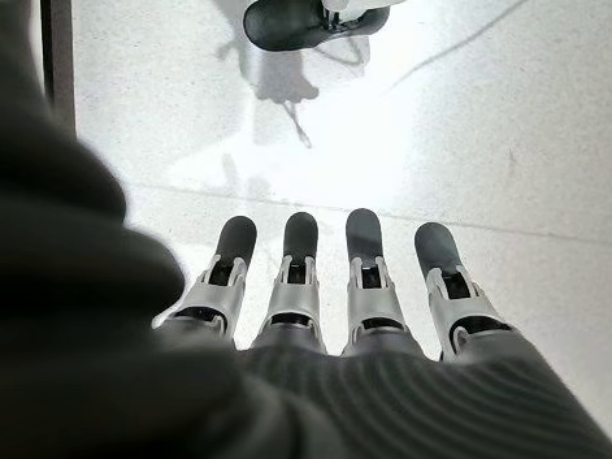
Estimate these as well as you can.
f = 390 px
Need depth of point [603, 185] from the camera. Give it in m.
Approximately 0.499 m.
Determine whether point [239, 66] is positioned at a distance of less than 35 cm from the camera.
no
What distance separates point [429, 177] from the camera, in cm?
It's roughly 51.1 cm from the lens.
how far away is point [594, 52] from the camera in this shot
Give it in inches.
The camera is 18.1 in from point [594, 52].
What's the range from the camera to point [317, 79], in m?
Somewhere near 0.487 m.
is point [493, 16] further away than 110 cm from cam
no
